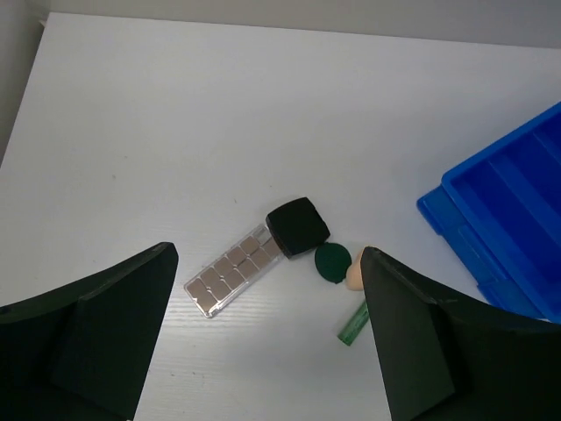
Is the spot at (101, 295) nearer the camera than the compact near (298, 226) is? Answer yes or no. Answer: Yes.
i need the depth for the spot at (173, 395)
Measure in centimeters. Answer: Roughly 38.8 centimeters.
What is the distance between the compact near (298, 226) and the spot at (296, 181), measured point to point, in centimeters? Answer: Roughly 7.6 centimeters.
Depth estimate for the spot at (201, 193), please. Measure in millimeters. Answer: Roughly 465 millimeters.
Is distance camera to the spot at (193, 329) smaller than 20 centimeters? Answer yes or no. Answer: No.
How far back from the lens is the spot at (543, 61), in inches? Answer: Roughly 22.5 inches.
